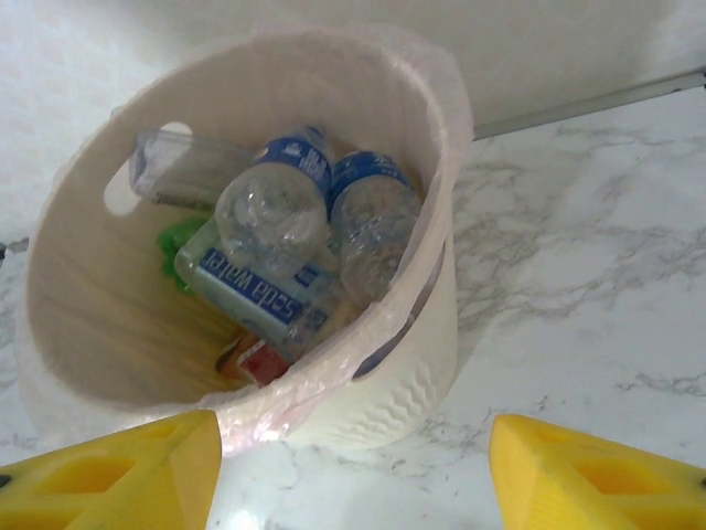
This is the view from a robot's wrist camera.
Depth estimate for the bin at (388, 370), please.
~24.0 centimeters
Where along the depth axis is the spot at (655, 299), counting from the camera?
~42.7 centimeters
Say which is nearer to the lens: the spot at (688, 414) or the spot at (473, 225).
the spot at (688, 414)
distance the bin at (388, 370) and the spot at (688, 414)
~31.4 centimeters
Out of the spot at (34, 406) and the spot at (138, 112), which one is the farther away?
the spot at (138, 112)
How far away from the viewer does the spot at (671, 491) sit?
~6.1 centimeters
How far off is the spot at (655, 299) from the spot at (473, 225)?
~20.1 centimeters
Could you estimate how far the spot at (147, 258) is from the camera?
~34.8 centimeters
